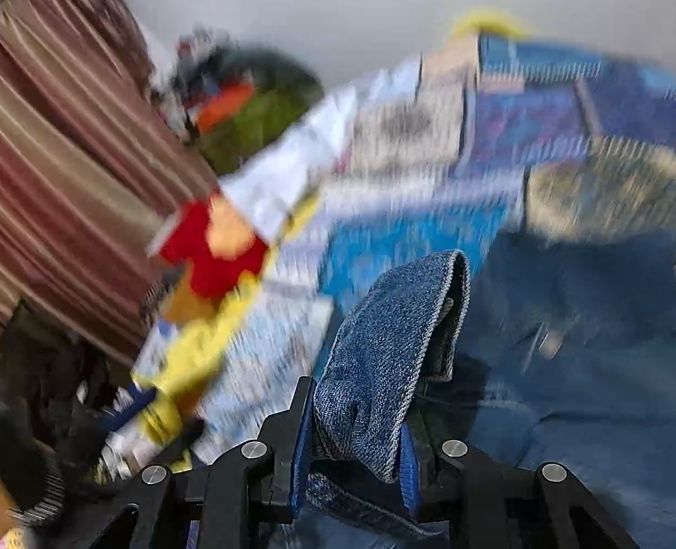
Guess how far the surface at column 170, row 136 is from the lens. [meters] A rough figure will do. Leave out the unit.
1.6
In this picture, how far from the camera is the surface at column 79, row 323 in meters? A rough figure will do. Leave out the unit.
1.3
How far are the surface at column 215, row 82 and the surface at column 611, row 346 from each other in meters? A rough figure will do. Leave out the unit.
1.7
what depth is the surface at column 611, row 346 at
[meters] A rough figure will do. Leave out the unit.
0.2
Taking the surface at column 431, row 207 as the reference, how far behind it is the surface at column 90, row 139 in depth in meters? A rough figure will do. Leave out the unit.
0.9
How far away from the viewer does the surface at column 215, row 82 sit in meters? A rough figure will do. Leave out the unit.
1.3
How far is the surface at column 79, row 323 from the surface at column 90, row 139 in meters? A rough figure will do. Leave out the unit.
1.0
